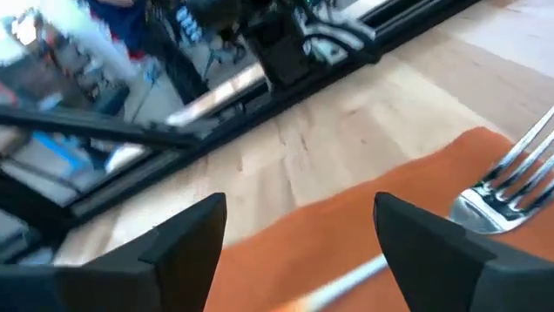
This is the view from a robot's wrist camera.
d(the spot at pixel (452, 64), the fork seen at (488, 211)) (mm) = 138
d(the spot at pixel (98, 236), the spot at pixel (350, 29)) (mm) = 375
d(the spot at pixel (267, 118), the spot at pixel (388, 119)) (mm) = 138
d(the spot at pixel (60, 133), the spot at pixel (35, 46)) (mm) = 2582
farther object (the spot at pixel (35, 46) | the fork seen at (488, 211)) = spot at pixel (35, 46)
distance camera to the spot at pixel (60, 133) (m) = 0.298
